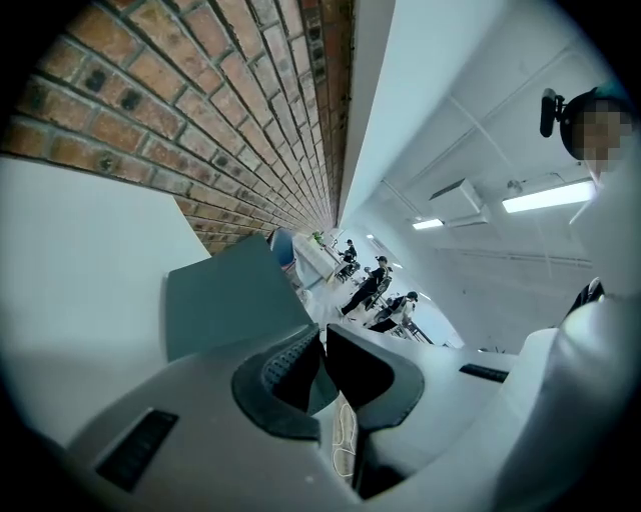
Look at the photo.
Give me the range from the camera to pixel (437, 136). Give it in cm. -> 155.7cm or so.
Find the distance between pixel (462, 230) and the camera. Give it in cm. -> Looks like 268.3cm.
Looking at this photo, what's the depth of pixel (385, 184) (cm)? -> It's roughly 366.8cm from the lens.
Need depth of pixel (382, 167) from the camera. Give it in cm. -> Pixel (382, 167) sits about 181.5cm away.
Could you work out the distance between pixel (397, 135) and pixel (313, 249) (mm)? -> Just about 1439mm.
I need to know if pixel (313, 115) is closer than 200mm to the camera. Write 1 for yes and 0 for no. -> 0
